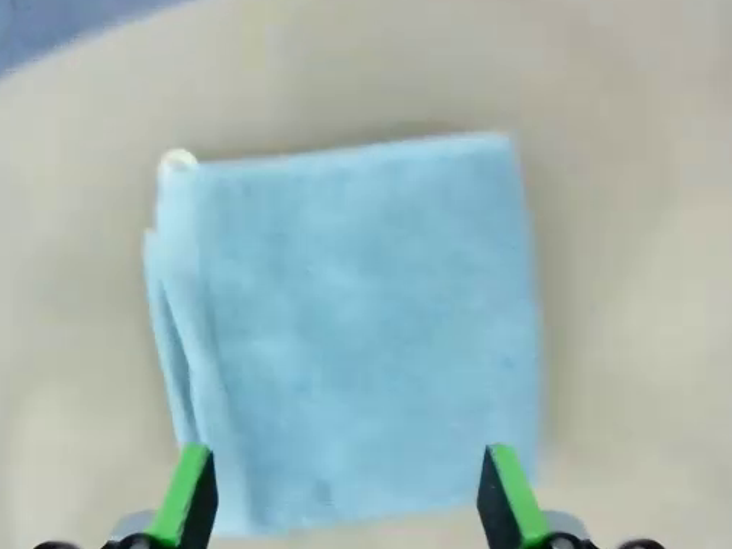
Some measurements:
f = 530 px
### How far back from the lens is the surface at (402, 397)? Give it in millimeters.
259 mm.

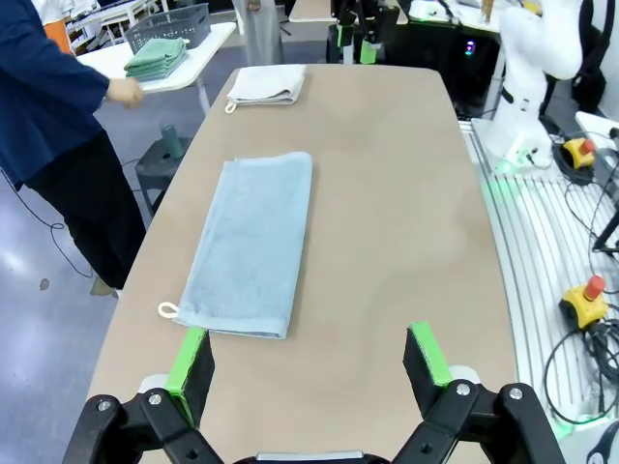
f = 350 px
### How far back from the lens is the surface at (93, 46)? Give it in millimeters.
2979 mm.

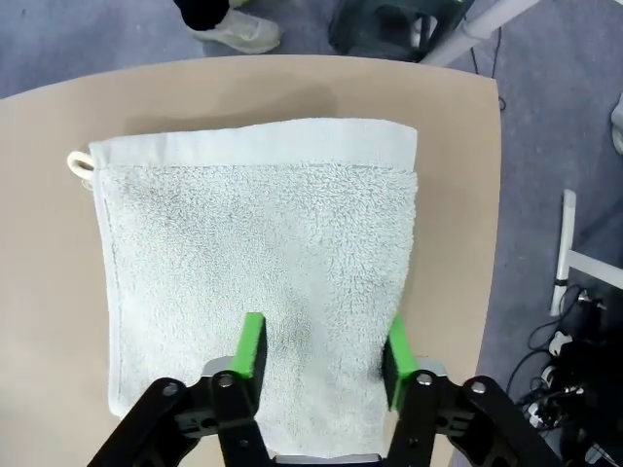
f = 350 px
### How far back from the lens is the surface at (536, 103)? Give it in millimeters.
1050 mm.

